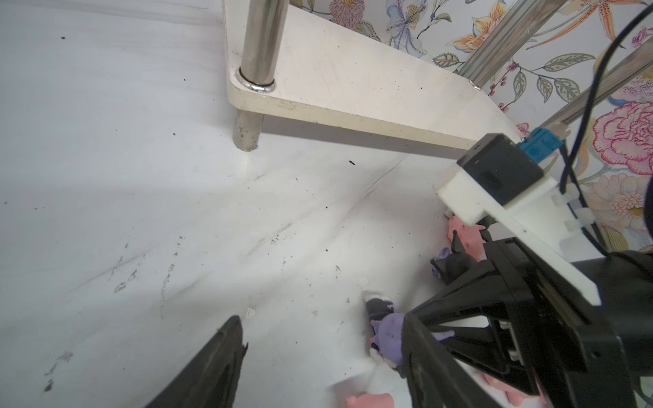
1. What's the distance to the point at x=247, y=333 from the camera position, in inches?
Estimated at 5.7 inches.
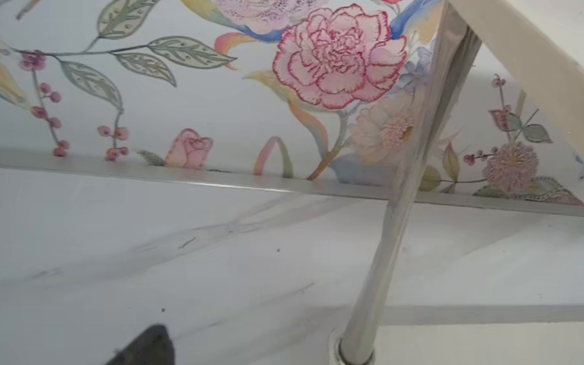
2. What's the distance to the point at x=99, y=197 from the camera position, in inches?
Estimated at 20.7 inches.
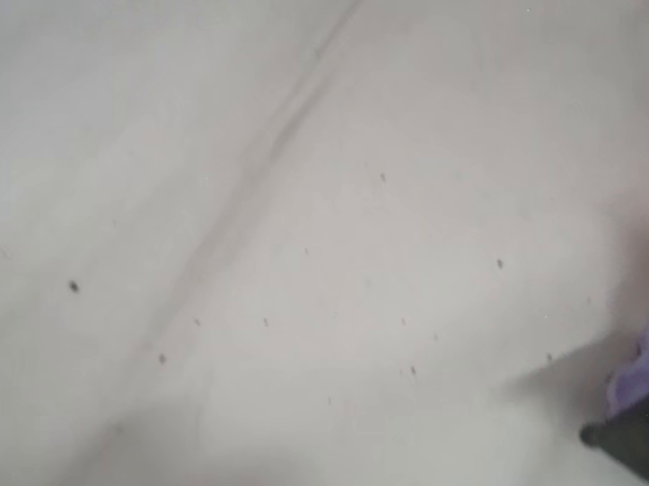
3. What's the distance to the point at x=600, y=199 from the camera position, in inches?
Estimated at 6.4 inches.
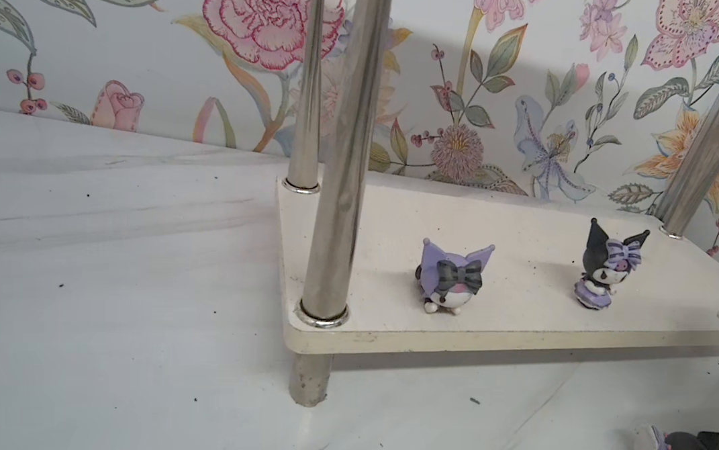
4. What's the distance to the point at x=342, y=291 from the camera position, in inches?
Estimated at 10.2 inches.
